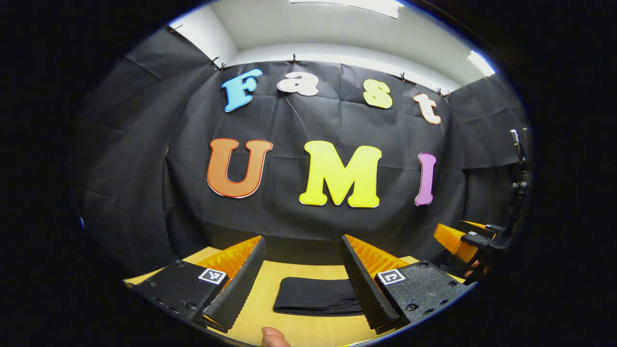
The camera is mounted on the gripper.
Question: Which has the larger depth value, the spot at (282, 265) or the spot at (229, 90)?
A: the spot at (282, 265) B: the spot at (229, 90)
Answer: B: the spot at (229, 90)

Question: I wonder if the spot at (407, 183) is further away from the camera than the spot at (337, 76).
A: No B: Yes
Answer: A: No

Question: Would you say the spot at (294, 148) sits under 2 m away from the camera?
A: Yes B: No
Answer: A: Yes

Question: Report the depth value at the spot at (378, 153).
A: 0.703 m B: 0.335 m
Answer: A: 0.703 m

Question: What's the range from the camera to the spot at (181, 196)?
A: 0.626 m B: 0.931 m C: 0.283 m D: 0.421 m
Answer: A: 0.626 m

